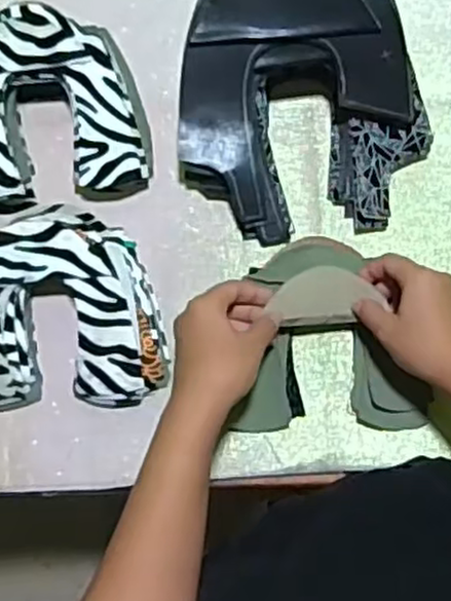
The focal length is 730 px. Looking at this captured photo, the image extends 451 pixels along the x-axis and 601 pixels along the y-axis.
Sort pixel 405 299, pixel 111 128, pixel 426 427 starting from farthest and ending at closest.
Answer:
pixel 111 128
pixel 426 427
pixel 405 299

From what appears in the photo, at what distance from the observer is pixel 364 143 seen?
0.61 meters

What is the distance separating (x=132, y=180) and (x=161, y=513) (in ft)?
1.00

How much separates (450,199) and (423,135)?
0.06 m

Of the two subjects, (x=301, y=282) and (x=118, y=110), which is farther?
(x=118, y=110)

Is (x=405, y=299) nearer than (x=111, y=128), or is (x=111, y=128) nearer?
(x=405, y=299)

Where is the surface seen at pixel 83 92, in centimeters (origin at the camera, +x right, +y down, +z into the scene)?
(-11.2, -16.8, 63.0)

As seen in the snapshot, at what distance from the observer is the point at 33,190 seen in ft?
2.21

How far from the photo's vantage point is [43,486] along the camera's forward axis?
0.61 meters

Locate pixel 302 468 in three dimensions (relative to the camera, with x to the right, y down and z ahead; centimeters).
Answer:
(6.2, 13.5, 57.4)

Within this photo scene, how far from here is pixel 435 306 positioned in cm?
50.5

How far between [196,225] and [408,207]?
0.597 feet

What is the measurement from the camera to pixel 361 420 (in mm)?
578

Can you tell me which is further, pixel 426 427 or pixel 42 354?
pixel 42 354

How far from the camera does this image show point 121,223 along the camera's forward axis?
658 mm

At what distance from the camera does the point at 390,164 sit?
60.6cm

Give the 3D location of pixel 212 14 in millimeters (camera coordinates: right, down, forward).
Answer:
(-8, -215, 576)

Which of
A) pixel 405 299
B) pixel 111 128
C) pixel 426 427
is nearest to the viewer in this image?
pixel 405 299

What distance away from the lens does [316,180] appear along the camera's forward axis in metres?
0.64

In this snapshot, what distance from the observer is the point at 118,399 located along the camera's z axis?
59.5 centimetres

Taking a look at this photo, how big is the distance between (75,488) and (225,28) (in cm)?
38.3

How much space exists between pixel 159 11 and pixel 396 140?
0.25 metres

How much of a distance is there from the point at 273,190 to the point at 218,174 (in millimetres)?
48
